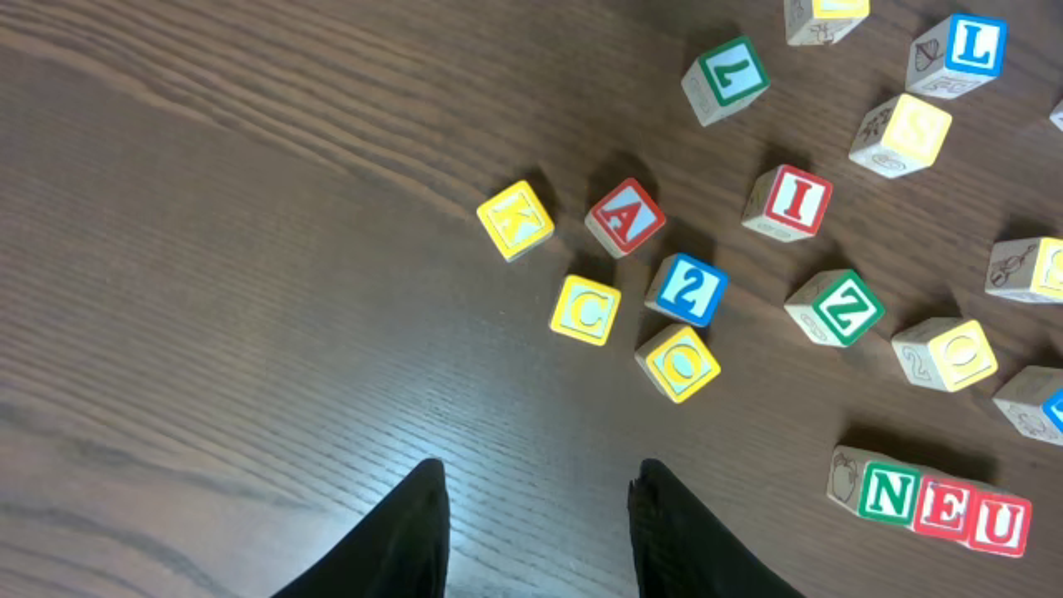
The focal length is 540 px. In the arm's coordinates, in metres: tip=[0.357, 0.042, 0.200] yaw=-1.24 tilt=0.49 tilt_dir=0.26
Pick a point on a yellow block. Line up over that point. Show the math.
Yellow block: at (515, 216)
Going straight down, the gripper lands at: (518, 372)
Offset right in the picture: about -0.002 m
Offset up in the picture: about 0.082 m
Picture right, in the arm's axes = (cos(yaw), sin(yaw)) = (cos(-1.24), sin(-1.24)) = (0.325, -0.946)
Picture up, in the arm's axes = (-sin(yaw), cos(yaw)) = (0.946, 0.325)
Move = offset right * picture right + offset up * picture up = -0.002 * (0.325, -0.946) + 0.082 * (0.946, 0.325) = (0.077, 0.029) m
Target = tip + move = (0.357, 0.042) + (0.077, 0.029) = (0.434, 0.071) m
Distance to move = sqrt(0.077^2 + 0.029^2) = 0.082 m
Lined up already (within 0.02 m)? 0.082 >= 0.02, so no
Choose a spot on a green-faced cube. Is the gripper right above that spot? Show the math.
Green-faced cube: at (724, 82)
Going straight down, the gripper lands at: (518, 372)
Offset right in the picture: about 0.104 m
Offset up in the picture: about 0.153 m
Picture right, in the arm's axes = (cos(yaw), sin(yaw)) = (cos(-1.24), sin(-1.24)) = (0.325, -0.946)
Picture up, in the arm's axes = (-sin(yaw), cos(yaw)) = (0.946, 0.325)
Move = offset right * picture right + offset up * picture up = 0.104 * (0.325, -0.946) + 0.153 * (0.946, 0.325) = (0.179, -0.049) m
Target = tip + move = (0.357, 0.042) + (0.179, -0.049) = (0.536, -0.007) m
Distance to move = sqrt(0.179^2 + (-0.049)^2) = 0.186 m
Lined up (within 0.02 m)? 0.186 >= 0.02, so no
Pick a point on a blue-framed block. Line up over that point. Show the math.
Blue-framed block: at (1002, 44)
Going straight down, the gripper lands at: (518, 372)
Offset right in the picture: about 0.252 m
Offset up in the picture: about 0.177 m
Picture right, in the arm's axes = (cos(yaw), sin(yaw)) = (cos(-1.24), sin(-1.24)) = (0.325, -0.946)
Picture up, in the arm's axes = (-sin(yaw), cos(yaw)) = (0.946, 0.325)
Move = offset right * picture right + offset up * picture up = 0.252 * (0.325, -0.946) + 0.177 * (0.946, 0.325) = (0.249, -0.181) m
Target = tip + move = (0.357, 0.042) + (0.249, -0.181) = (0.606, -0.139) m
Distance to move = sqrt(0.249^2 + (-0.181)^2) = 0.308 m
Lined up already (within 0.02 m)? 0.308 >= 0.02, so no
